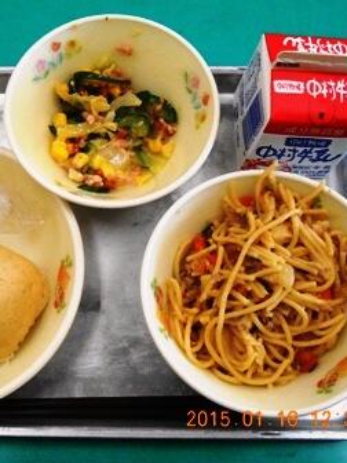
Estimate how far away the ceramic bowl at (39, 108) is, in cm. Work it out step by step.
Endpoints: (3, 110), (220, 110)
True size ~ 13.8 cm
Size in the image = 220 - 3 = 217 px
Focal length ~ 730 px
Distance = focal length * true size / size in the image = 730 * 13.8 / 217 = 46.4 cm
